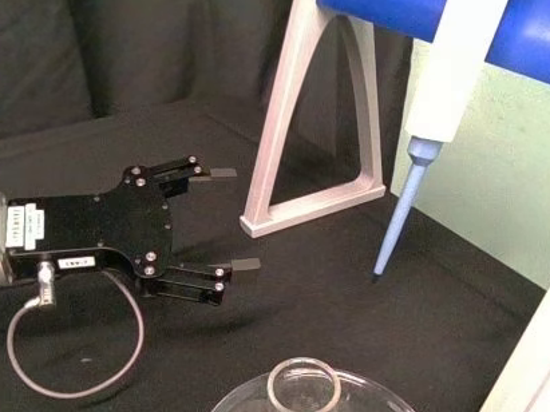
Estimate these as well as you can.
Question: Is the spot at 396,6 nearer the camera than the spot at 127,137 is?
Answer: yep

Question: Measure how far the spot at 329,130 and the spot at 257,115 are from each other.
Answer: approximately 20.3 centimeters

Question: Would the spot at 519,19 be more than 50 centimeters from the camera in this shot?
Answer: nope

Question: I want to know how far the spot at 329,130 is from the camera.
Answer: approximately 91.3 centimeters

